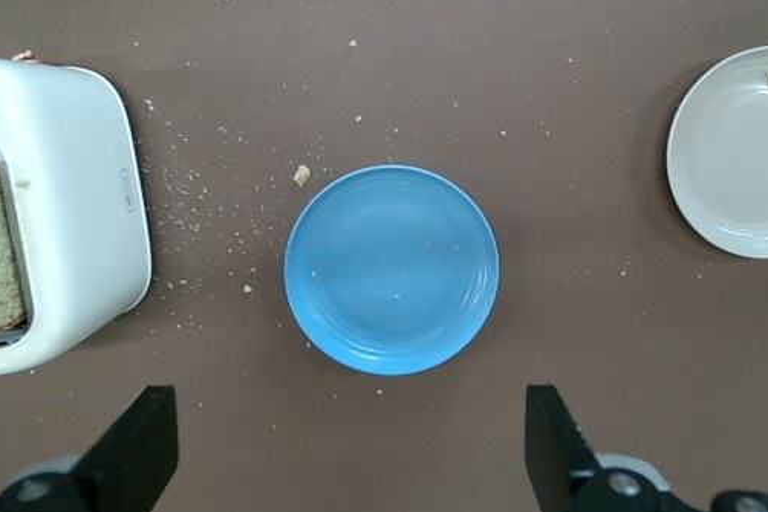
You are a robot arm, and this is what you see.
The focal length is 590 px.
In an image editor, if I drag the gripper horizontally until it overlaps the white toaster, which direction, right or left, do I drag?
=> left
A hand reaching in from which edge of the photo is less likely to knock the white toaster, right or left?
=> right
